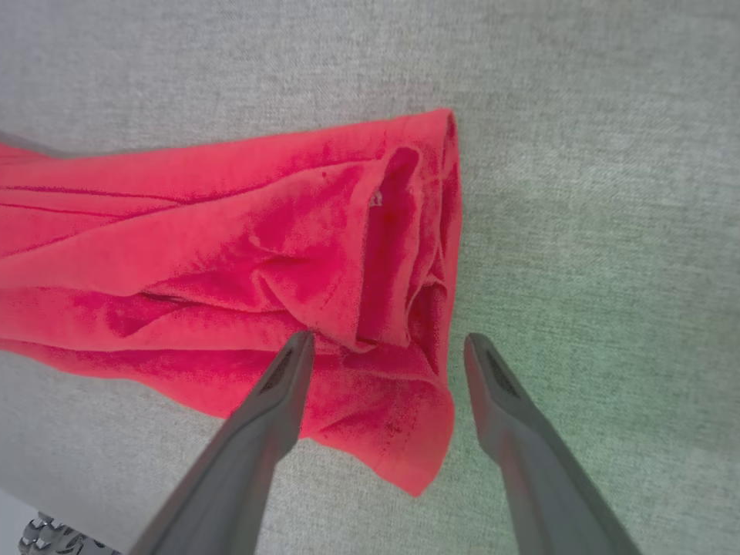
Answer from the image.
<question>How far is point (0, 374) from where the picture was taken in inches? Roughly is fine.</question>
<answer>8 inches, roughly.</answer>
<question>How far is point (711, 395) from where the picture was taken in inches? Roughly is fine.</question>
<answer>4 inches, roughly.</answer>
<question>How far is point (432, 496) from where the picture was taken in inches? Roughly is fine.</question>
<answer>5 inches, roughly.</answer>
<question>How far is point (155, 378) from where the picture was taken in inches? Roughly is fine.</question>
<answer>6 inches, roughly.</answer>
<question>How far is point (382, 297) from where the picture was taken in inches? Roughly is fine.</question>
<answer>4 inches, roughly.</answer>
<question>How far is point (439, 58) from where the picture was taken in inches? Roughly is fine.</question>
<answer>5 inches, roughly.</answer>
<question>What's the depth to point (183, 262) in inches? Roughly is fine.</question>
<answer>The depth is 5 inches.</answer>
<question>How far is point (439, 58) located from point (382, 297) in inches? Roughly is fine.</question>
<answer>The distance is about 3 inches.</answer>
